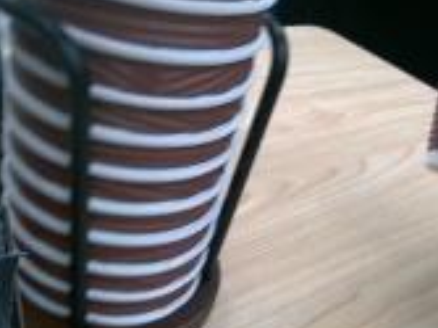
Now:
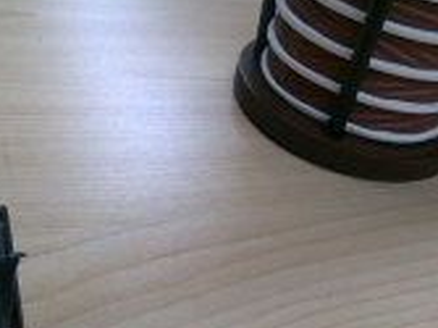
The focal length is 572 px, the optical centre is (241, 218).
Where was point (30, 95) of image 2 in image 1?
out of view
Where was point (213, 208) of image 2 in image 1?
out of view
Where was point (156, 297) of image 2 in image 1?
out of view
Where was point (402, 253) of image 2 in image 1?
out of view
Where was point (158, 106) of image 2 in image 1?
out of view
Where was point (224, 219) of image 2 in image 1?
out of view
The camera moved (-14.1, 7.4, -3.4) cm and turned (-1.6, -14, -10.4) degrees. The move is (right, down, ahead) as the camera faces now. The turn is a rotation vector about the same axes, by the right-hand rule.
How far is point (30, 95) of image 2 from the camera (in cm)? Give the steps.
Match in image 1: out of view, so can't triangulate
Depth ≈ 22.2 cm
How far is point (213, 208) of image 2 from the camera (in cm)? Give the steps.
Match in image 1: out of view, so can't triangulate
Depth ≈ 19.5 cm
